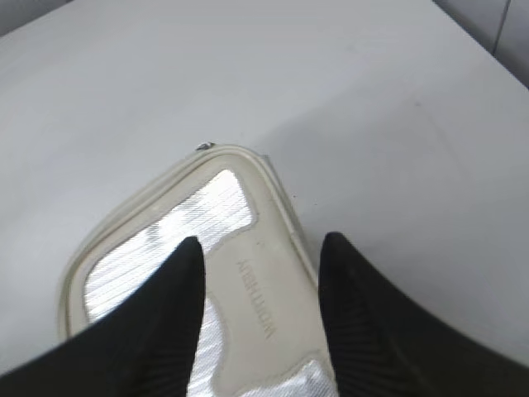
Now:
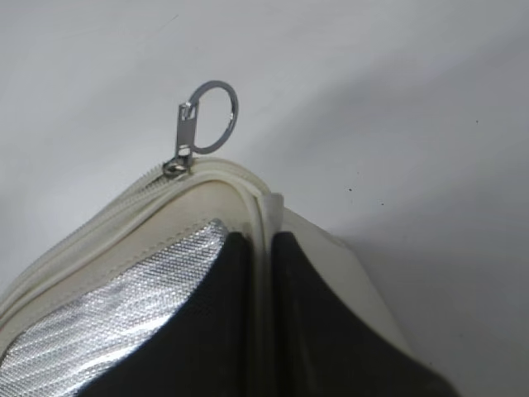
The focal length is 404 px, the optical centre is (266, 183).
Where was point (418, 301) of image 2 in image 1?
hidden
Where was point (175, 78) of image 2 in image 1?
[163, 124]
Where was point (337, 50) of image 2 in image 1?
[283, 108]
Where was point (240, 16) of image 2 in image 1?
[214, 82]
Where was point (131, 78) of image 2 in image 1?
[125, 123]
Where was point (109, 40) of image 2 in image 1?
[105, 95]
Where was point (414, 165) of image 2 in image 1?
[333, 179]
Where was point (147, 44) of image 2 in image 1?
[139, 98]
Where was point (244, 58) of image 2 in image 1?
[218, 111]
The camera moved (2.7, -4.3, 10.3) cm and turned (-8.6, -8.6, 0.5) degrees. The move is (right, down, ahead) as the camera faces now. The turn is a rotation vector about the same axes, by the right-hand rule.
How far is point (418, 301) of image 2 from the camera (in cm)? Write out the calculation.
In image 1: hidden, so can't triangulate
Estimated depth ≈ 19.0 cm
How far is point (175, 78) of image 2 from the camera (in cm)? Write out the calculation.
In image 1: (163, 124)
Lens distortion: small
Without the rotation = (163, 124) rotated by (8.6, 8.6, -0.5) degrees = (223, 63)
Parallax in x = 223 - 175 = 48 px
Pixels from centre = 223 - 266 = -43 px
Depth = (focal length * move right - pixels from centre * move ahead) / parallax = (404 * 2.7 - (-43) * 10.3) / 48 = (1090.8 - (-442.9)) / 48 = 1533.7 / 48 = 32.0 cm
